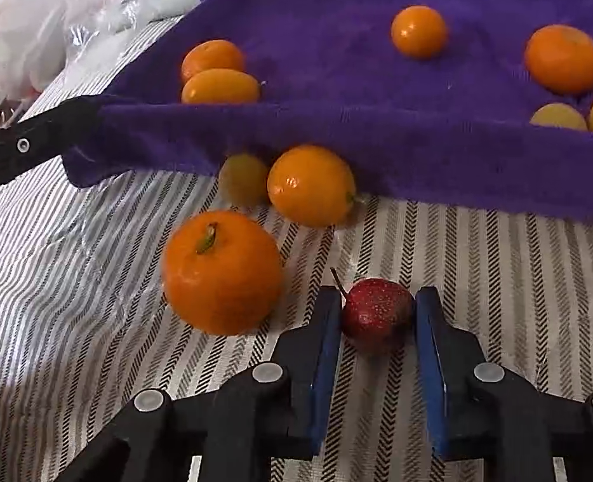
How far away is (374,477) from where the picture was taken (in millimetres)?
99

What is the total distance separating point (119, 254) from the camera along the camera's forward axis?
0.18 metres

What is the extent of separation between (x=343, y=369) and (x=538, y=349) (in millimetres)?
64

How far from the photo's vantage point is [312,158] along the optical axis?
14.1 centimetres

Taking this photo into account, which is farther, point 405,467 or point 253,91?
point 253,91

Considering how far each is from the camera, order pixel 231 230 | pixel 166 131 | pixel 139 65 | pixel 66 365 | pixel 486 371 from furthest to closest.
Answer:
1. pixel 139 65
2. pixel 166 131
3. pixel 66 365
4. pixel 231 230
5. pixel 486 371

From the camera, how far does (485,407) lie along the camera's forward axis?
69 millimetres

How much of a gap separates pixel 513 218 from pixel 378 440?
0.313 ft

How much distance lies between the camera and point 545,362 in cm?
10.1

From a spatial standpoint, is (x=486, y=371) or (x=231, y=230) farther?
(x=231, y=230)

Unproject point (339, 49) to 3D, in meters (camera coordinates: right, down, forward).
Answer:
(0.023, -0.119, 0.223)

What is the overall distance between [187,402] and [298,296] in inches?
2.69

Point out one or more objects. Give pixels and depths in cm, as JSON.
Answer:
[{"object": "small yellow-green fruit", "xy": [242, 179], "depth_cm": 16.0}, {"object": "small red speckled fruit", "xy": [375, 314], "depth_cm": 11.0}, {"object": "purple towel", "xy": [487, 47], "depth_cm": 18.6}]

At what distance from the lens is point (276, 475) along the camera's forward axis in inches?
4.24

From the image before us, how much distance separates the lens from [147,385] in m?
0.14

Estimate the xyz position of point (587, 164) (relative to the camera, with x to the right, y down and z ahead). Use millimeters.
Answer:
(97, -24, 103)

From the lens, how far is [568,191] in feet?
0.37

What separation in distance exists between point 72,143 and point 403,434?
0.686ft
